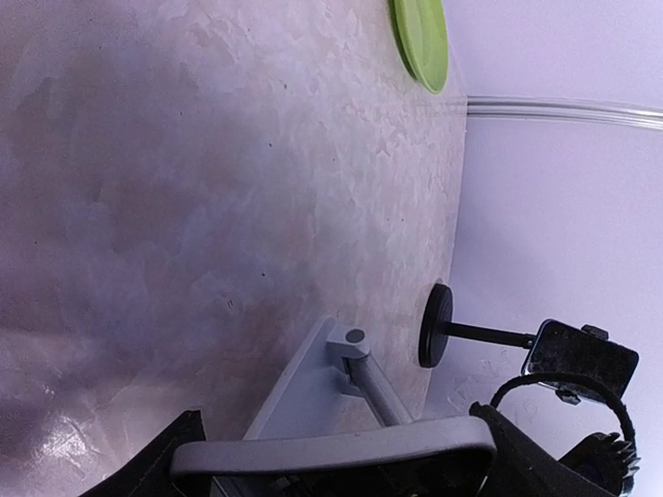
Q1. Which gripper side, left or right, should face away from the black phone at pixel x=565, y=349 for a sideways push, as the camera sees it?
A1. left

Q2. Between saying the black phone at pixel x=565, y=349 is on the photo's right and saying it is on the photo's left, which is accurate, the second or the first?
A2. the first

